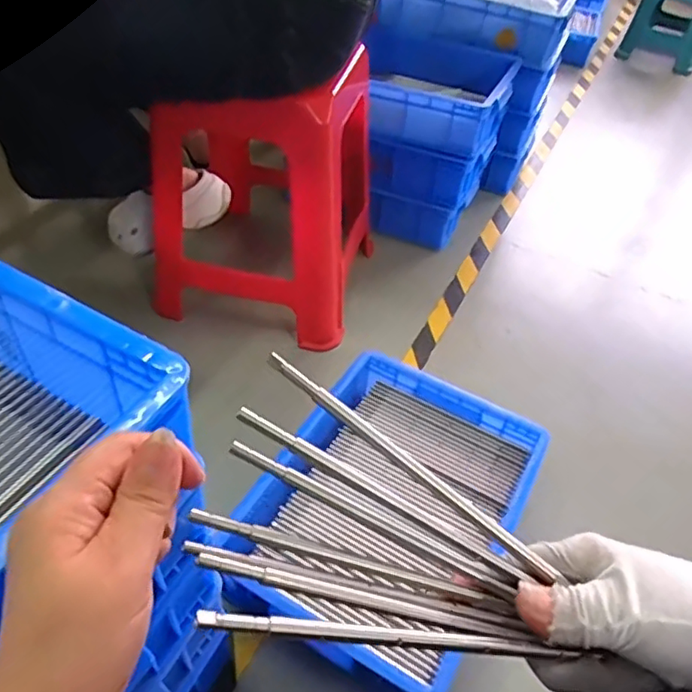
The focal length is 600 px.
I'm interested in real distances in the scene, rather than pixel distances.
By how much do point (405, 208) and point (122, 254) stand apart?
56.8cm

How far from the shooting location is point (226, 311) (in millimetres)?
1094

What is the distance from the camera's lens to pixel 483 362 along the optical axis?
1.127m

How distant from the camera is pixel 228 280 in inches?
39.41

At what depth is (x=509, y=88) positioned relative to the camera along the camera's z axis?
1.236 m

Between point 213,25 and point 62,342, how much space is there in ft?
1.838

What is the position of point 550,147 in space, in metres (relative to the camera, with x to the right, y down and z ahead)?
(0.577, -0.560, 1.692)

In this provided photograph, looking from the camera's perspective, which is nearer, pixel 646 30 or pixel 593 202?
pixel 593 202

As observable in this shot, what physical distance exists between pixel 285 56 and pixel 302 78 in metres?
0.034

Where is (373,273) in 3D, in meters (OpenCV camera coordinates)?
(0.058, -0.154, 1.268)

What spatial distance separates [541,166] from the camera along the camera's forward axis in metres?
1.608

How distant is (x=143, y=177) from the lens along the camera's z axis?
966mm

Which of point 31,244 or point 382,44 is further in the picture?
point 31,244

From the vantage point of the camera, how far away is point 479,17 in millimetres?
1200

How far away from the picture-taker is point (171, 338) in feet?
3.506

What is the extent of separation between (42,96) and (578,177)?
130.7cm

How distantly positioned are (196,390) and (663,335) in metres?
0.884

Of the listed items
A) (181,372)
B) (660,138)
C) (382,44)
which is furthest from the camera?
(660,138)

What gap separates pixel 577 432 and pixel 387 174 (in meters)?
0.615

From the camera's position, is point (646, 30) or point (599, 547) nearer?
point (599, 547)

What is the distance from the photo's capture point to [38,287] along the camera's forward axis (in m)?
0.384

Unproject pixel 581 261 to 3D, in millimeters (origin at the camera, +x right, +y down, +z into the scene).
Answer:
(512, -184, 1302)

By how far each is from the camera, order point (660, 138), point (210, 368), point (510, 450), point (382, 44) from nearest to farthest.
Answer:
point (510, 450), point (210, 368), point (382, 44), point (660, 138)
